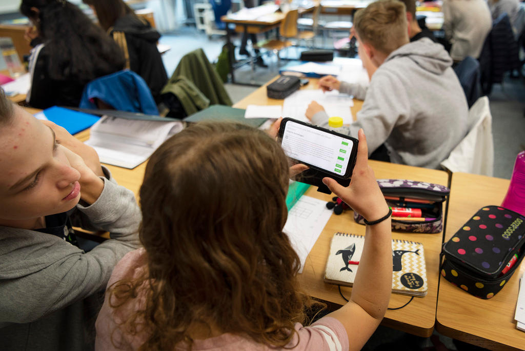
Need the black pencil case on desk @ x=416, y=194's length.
19.8 centimeters.

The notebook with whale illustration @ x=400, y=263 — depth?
84.9 centimeters.

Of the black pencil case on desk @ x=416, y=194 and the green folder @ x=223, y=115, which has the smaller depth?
The black pencil case on desk.

